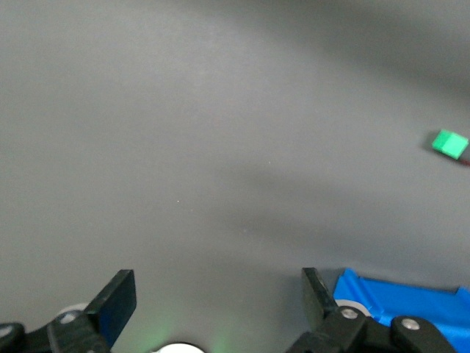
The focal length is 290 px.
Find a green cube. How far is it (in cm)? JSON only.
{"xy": [449, 143], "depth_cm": 54.3}
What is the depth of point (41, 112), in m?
0.57
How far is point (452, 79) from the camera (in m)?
0.53
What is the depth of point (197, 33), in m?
0.52
